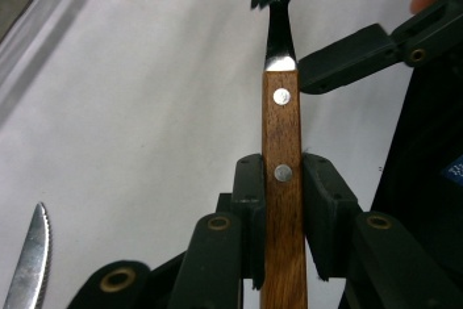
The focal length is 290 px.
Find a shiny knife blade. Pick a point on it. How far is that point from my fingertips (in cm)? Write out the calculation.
Where the fingertips would meet: pixel (282, 177), depth ≈ 11.4 cm
Shiny knife blade: pixel (26, 292), depth ≈ 14.4 cm
Forward = object depth - fingertip depth = 14.4 - 11.4 = 3.0 cm
Right of the fingertips ≈ -12.7 cm
Down from the fingertips ≈ 6.1 cm
Total distance = sqrt(forward^2 + right^2 + down^2) = sqrt(3.0^2 + (-12.7)^2 + 6.1^2) = 14.4 cm
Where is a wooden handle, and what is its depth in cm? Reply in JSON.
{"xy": [283, 289], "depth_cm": 8.2}
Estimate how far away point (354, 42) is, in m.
0.121
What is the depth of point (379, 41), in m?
0.113
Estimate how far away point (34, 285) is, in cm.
14.5
